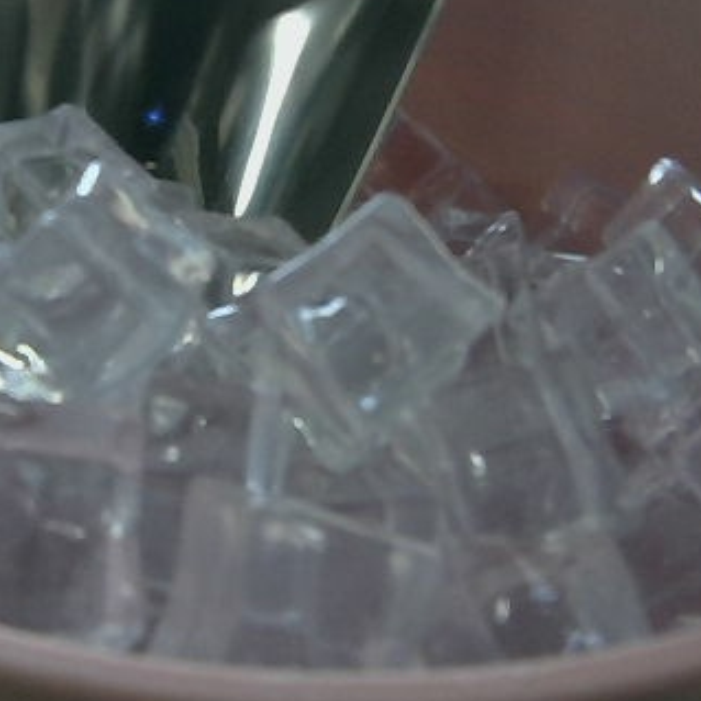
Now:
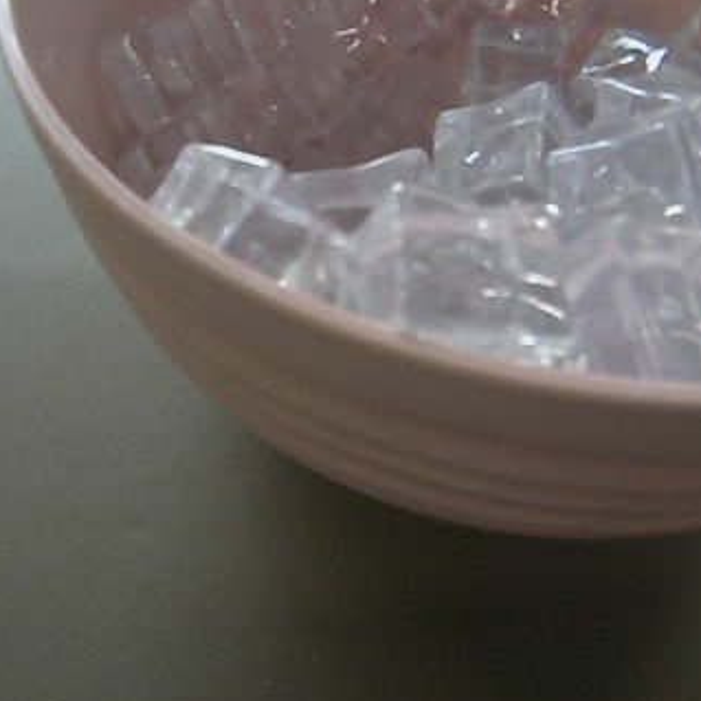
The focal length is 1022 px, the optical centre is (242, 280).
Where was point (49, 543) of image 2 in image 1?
out of view
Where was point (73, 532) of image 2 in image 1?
out of view
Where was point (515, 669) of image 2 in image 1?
out of view
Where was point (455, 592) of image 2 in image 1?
out of view
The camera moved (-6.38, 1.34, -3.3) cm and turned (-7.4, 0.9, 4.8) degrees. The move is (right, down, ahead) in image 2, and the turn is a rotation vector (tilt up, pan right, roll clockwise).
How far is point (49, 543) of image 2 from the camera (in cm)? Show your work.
Match in image 1: out of view, so can't triangulate
Depth by eye: about 20.5 cm
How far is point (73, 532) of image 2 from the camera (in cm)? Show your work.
Match in image 1: out of view, so can't triangulate
Depth by eye: about 20.7 cm
